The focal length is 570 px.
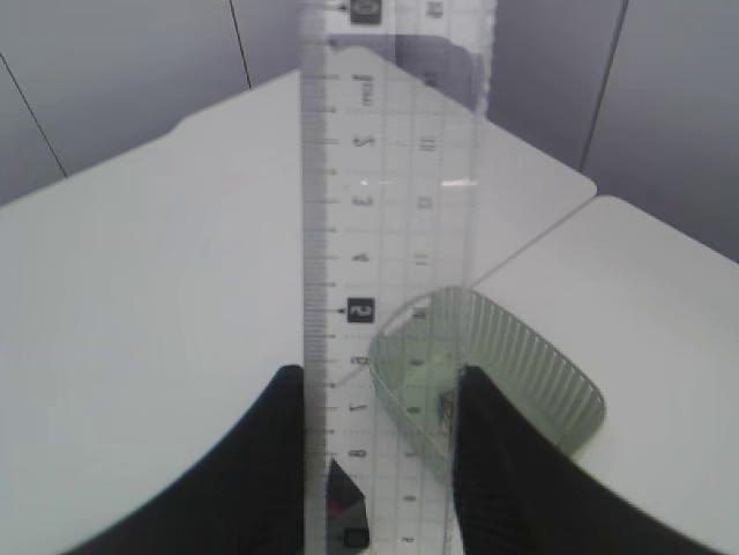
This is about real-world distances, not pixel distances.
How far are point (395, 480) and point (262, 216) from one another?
30.05 inches

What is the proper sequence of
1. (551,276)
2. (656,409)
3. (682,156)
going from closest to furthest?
(656,409) → (551,276) → (682,156)

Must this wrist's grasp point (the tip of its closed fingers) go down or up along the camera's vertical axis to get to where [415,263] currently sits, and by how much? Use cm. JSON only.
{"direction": "up", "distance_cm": 3.1}

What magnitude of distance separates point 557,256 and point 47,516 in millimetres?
661

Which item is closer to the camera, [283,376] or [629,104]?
[283,376]

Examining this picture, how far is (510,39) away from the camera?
110.9cm

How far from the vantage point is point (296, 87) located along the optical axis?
110.5 cm

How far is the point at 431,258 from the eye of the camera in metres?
0.108

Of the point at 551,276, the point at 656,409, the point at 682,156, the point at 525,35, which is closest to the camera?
the point at 656,409

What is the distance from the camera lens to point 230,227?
2.768ft

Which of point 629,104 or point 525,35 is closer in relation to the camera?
point 629,104

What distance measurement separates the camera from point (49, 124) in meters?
0.997

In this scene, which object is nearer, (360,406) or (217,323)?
(360,406)

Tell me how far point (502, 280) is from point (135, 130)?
2.526 ft

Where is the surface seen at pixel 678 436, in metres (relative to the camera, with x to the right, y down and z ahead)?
(0.316, 0.182, 0.589)

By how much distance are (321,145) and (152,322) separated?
2.253 ft

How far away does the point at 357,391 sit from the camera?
0.375ft

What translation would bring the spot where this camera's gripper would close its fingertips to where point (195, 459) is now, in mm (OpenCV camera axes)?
(-186, 178, 479)

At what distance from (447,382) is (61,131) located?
1093mm

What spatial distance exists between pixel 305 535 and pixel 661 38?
91.2cm

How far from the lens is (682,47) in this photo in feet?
2.650

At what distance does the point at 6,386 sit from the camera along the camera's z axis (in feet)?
2.215

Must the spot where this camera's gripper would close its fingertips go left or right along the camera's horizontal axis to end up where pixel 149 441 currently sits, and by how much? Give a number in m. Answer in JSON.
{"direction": "left", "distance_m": 0.240}

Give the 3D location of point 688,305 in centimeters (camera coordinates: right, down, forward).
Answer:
(39.1, 5.7, 70.4)

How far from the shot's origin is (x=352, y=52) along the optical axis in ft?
0.328

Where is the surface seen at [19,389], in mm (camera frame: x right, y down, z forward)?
(-412, 152, 672)

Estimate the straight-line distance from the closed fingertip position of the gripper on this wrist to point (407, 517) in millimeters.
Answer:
24
